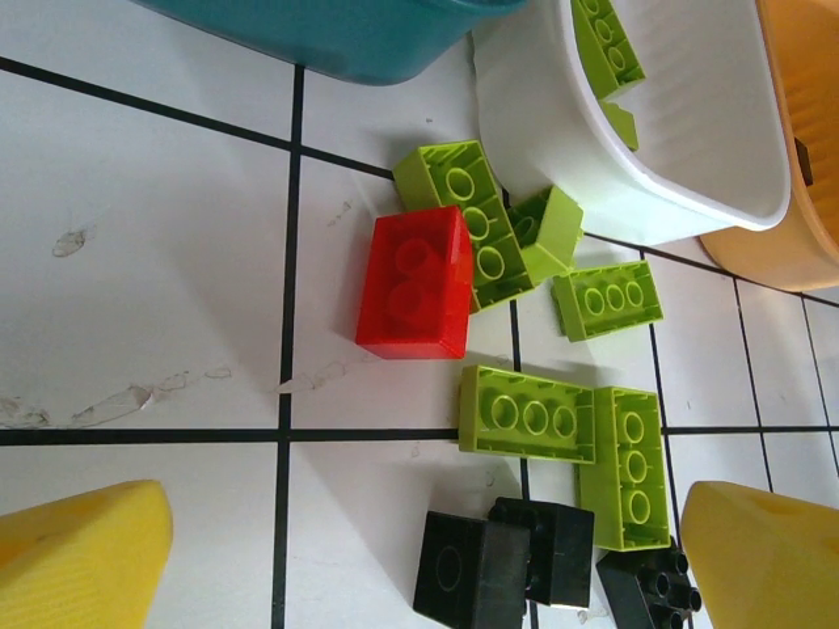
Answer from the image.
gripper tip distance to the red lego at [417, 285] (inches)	3.5
